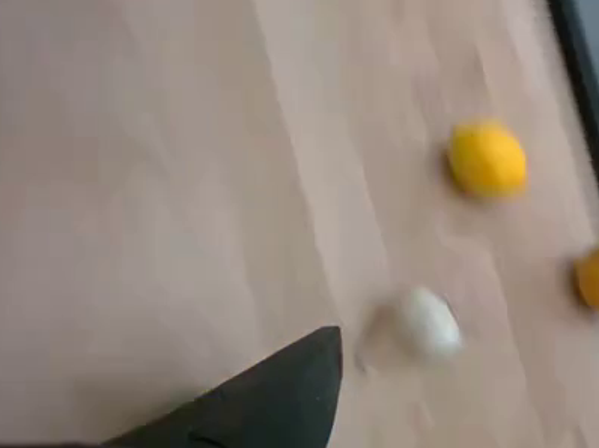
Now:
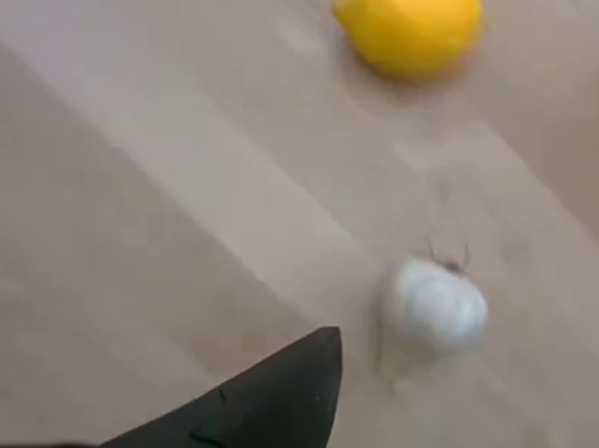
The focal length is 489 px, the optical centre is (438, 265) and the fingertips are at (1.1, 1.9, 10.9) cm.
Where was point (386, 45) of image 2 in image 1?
[473, 167]
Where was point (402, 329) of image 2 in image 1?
[409, 324]
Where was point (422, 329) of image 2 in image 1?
[423, 330]
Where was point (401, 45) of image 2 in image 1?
[480, 171]
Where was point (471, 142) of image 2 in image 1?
[477, 247]
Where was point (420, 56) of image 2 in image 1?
[488, 181]
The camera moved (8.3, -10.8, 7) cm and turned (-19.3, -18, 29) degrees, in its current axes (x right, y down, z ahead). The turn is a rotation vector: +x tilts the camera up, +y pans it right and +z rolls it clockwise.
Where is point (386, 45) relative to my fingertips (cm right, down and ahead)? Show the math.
In image 1: (473, 167)
Lens distortion: small
With the camera's turn undone = (473, 167) rotated by (19.3, 18, -29) degrees = (535, -80)
Parallax in x = 535 − 386 = 149 px
Pixels from centre = 535 − 438 = 97 px
Depth = (focal length × move right − pixels from centre × move ahead) ÷ parallax = (489 × 8.3 − 97 × 7) ÷ 149 = (4058.7 − 679) ÷ 149 = 3379.7 ÷ 149 = 22.7 cm
Right of the camera = (x − centre x) × depth ÷ focal length = (386 − 438) × 22.7 ÷ 489 = -2.4 cm
Down from the camera = (y − centre y) × depth ÷ focal length = (45 − 265) × 22.7 ÷ 489 = -10.2 cm
Offset = (right, down, depth) − fingertips = (-2.4, -10.2, 22.7) − (1.1, 1.9, 10.9) = (-3.5, -12.1, 11.8) cm
Would the fingertips close on that exact spot? no
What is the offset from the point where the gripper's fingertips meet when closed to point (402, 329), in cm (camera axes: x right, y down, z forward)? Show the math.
In image 1: (409, 324)
Lens distortion: small
With the camera's turn undone = (409, 324) rotated by (19.3, 18, -29) degrees = (552, 129)
Parallax in y = 129 − 329 = -200 px
Pixels from centre = 129 − 265 = -136 px
Depth = (focal length × move down − pixels from centre × move ahead) ÷ parallax = (489 × (-10.8) − (-136) × 7) ÷ (-200) = (-5281.2 − (-952)) ÷ (-200) = -4329.2 ÷ (-200) = 21.6 cm
Right of the camera = (x − centre x) × depth ÷ focal length = (402 − 438) × 21.6 ÷ 489 = -1.6 cm
Down from the camera = (y − centre y) × depth ÷ focal length = (329 − 265) × 21.6 ÷ 489 = 2.8 cm
Offset = (right, down, depth) − fingertips = (-1.6, 2.8, 21.6) − (1.1, 1.9, 10.9) = (-2.7, 0.9, 10.7) cm
Would the fingertips close on that exact spot? no
